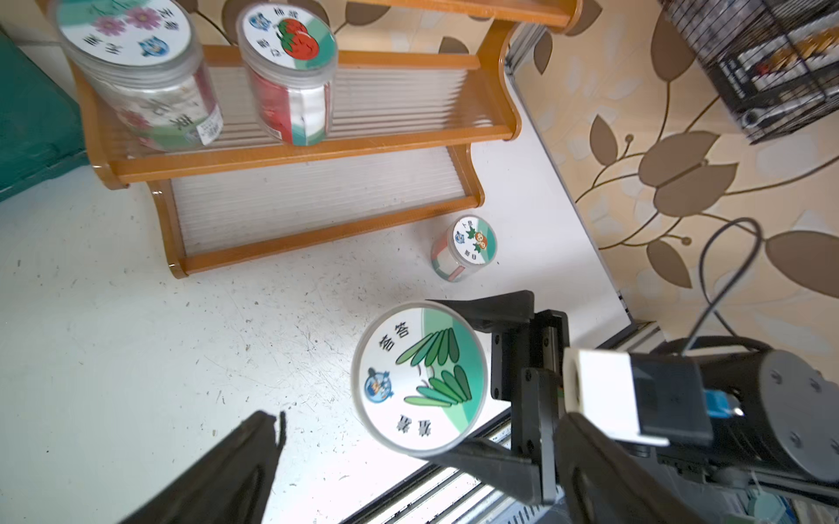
- From the wrist camera, does the jar at 129,42 show up left or right of the gripper? Answer in JSON.
- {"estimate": "left"}
- Project the fingertip-to-jar at 129,42 vector onto the approach axis: how long is it? Answer in centimetres. Answer in JSON.
- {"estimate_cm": 19}
- Which direction along the image's vertical axis must the gripper shift to point at the jar at 129,42? Answer in JSON.
- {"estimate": "up"}
